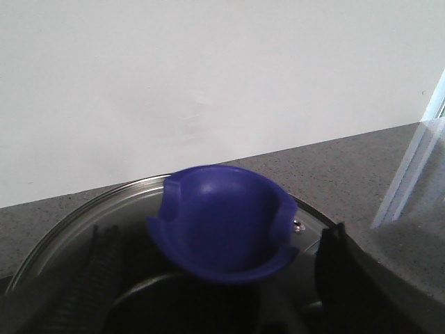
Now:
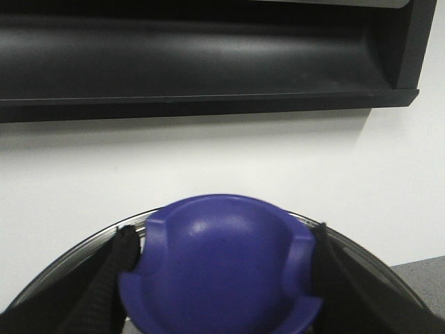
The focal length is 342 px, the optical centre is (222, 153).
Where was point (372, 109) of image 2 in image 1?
out of view
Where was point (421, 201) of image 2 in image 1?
[341, 69]
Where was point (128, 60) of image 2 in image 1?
out of view
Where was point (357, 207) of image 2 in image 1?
[271, 72]
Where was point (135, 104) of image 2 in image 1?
out of view
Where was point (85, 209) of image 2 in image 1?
out of view
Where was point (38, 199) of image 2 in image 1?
out of view
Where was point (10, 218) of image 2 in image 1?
out of view
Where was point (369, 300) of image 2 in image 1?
on the gripper
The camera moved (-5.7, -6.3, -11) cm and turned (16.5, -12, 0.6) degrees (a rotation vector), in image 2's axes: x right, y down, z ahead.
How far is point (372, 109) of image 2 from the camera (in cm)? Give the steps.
Match in image 1: out of view, so can't triangulate
Depth by eye ≈ 51.1 cm
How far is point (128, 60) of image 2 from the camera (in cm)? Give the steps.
Match in image 1: out of view, so can't triangulate
Depth by eye ≈ 36.2 cm
